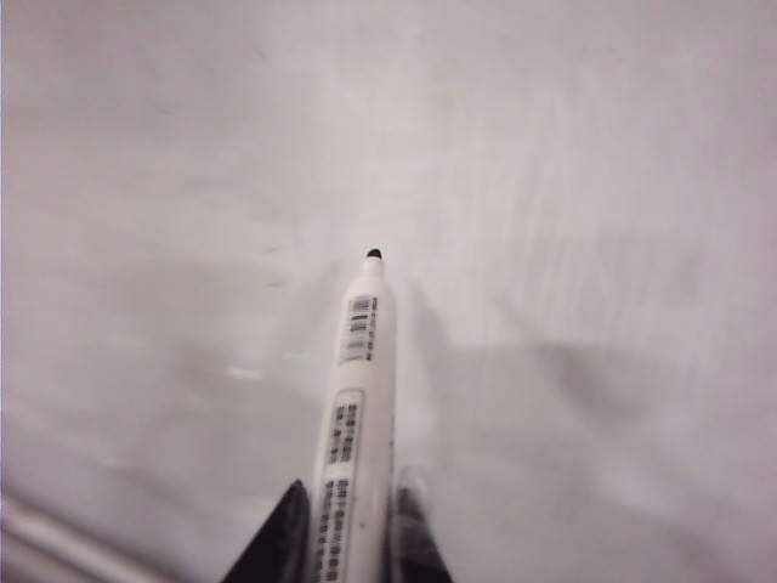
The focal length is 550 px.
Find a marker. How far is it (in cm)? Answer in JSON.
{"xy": [355, 460], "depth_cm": 9.7}
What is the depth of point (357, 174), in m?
0.218
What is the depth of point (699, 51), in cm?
16.2
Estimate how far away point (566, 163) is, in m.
0.186
